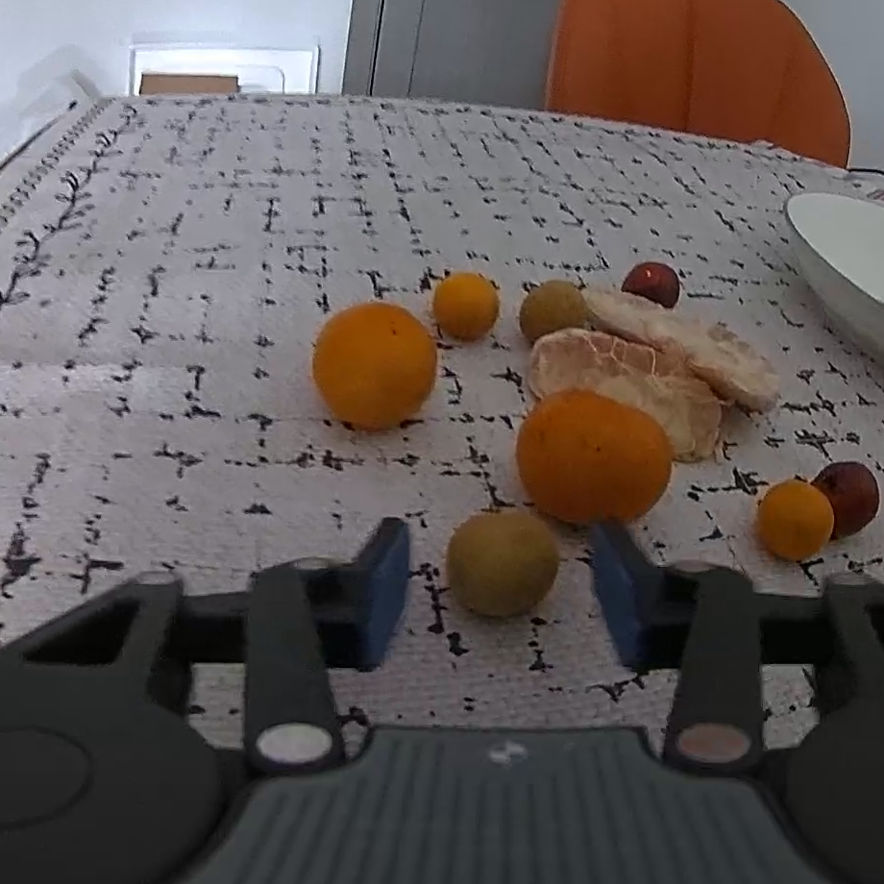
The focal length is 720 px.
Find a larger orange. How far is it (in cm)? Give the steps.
Location: (595, 458)
Endpoints: (518, 436), (666, 486)
Span in the image = sqrt((666 - 518)^2 + (486 - 436)^2) = 156 px
Real span: about 4.3 cm
Depth = focal length * real span / span in the image = 720 * 4.3 / 156 = 19.8 cm
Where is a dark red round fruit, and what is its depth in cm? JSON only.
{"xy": [846, 484], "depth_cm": 20.7}
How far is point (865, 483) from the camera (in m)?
0.21
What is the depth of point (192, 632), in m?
0.08
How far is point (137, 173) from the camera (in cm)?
34.4
